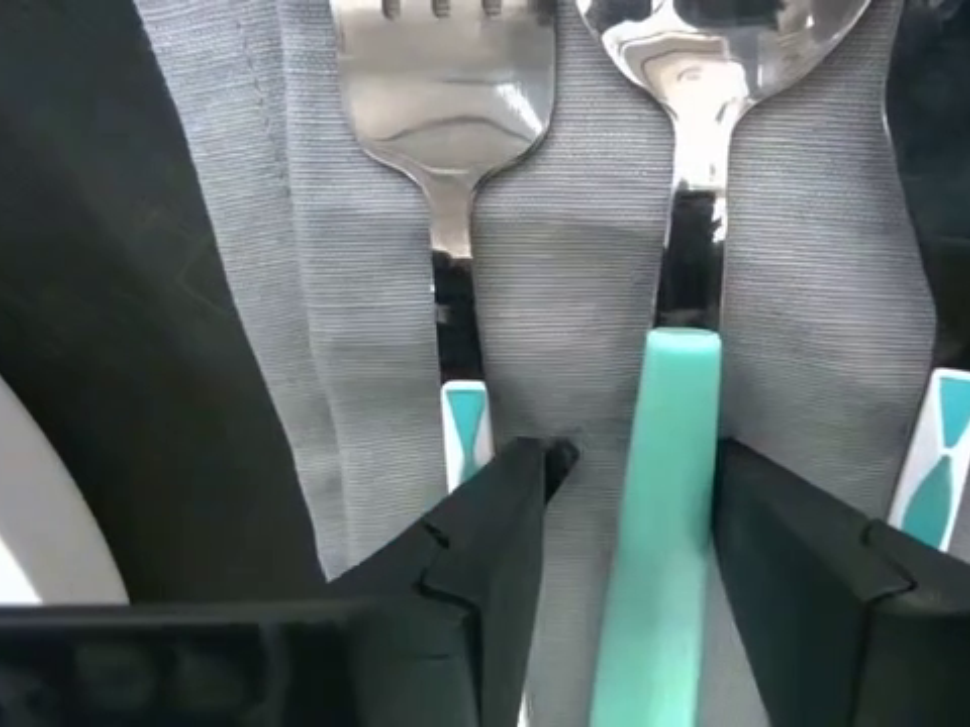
**Question:** What lateral offset separates the fork @ (445, 101) from the gripper's fingertips? A rough figure will do. Use a full sentence.
**Answer:** The lateral move that lines the hand up with the fork @ (445, 101) is 3 cm to the left.

**Question:** Side of the knife @ (950, 427) with respect to the end effector: left or right? Use a full sentence.
**Answer:** Relative to the end effector, the knife @ (950, 427) falls on the right.

**Question:** is the grey napkin @ (564, 285) left of the jaws
**Answer:** yes

**Question:** The grey napkin @ (564, 285) relative to the end effector axis, up/down, as seen from the wrist camera? A rough figure will do. Use a full sentence.
**Answer:** In the gripper frame, the vertical correction needed to align with the grey napkin @ (564, 285) is 3 cm up.

**Question:** Tell me how far the end effector's fingertips are from the spoon @ (677, 406). A rough figure will do. Tell me briefly.
**Answer:** The spoon @ (677, 406) lies roughly 2 cm from the fingertips.

